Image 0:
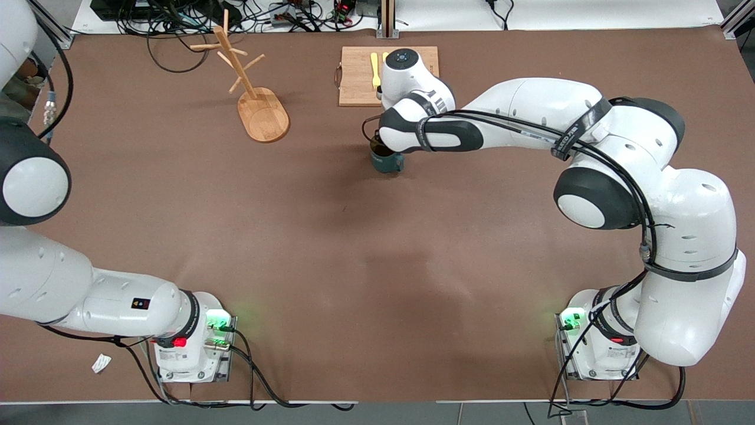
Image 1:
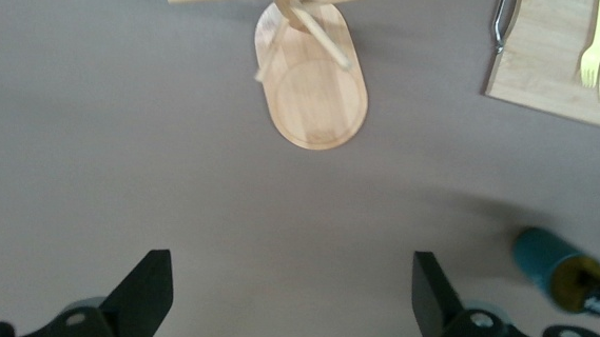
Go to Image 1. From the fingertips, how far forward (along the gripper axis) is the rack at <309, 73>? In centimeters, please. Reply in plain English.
For the fingertips to be even with the rack at <309, 73>, the arm must advance 41.5cm.

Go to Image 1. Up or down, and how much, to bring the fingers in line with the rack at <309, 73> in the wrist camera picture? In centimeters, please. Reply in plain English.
The up/down offset of the rack at <309, 73> from the tool axis, in the gripper's own frame, is 9.2cm up.

